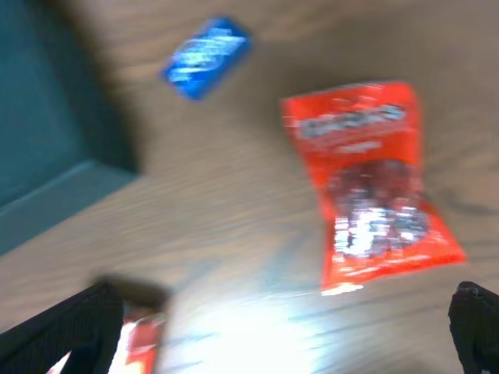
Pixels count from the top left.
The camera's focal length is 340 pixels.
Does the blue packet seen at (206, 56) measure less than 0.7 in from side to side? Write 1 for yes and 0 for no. 0
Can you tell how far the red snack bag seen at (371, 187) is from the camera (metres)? It's roughly 0.26 m from the lens.
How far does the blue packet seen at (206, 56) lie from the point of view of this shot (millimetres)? Roughly 299 mm from the viewpoint.
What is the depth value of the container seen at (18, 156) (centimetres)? Looks like 32 cm.
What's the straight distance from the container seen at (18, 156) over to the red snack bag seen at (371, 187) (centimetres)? Around 33 cm, point to point.
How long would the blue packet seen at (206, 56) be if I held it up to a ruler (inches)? Probably 3 in.
